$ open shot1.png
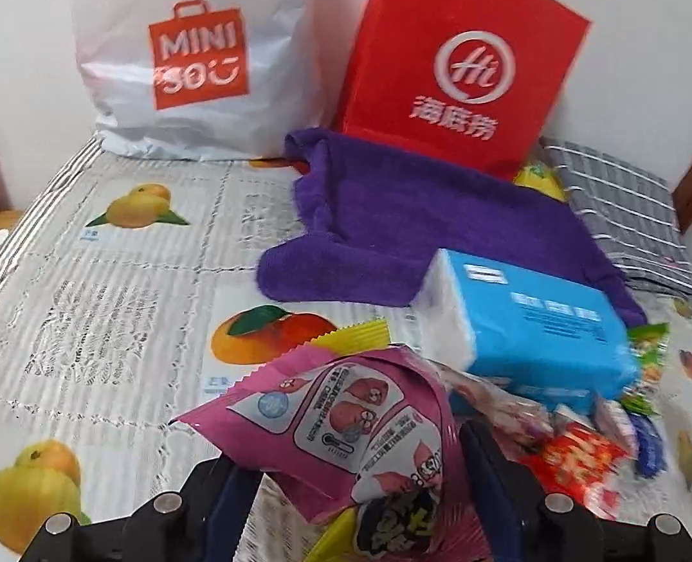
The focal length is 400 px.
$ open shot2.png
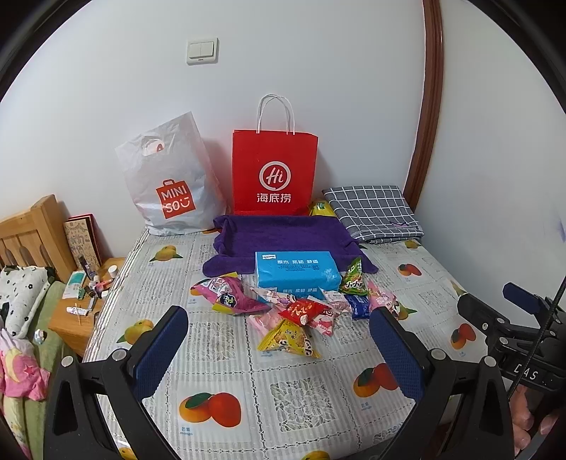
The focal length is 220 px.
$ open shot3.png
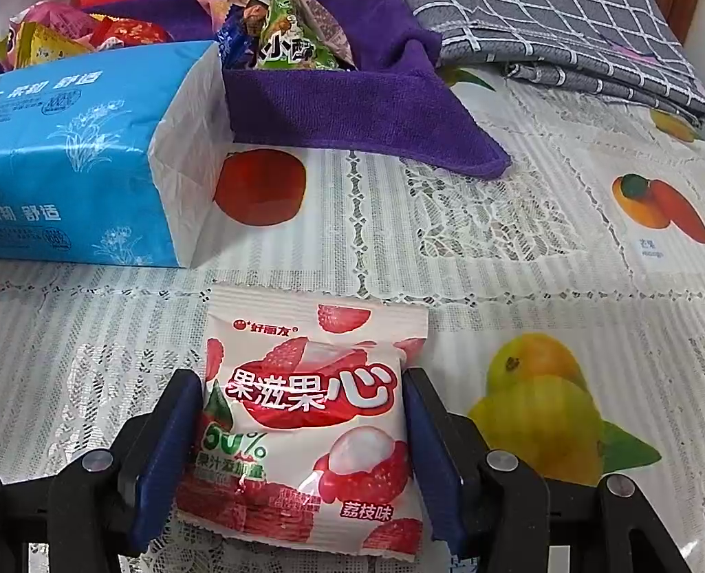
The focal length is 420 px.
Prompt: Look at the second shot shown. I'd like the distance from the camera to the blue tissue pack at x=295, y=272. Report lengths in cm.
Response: 38.5

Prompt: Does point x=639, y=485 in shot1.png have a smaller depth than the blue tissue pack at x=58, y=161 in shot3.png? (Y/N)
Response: N.

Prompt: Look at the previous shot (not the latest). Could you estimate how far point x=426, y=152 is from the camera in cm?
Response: 64.7

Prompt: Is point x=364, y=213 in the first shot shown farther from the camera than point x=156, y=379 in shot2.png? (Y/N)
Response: Y.

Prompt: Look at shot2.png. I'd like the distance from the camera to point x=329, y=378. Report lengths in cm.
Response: 27.0

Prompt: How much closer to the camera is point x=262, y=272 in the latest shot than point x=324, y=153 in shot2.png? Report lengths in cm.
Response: 50.5

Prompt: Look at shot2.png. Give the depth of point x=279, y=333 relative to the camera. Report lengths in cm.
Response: 28.4

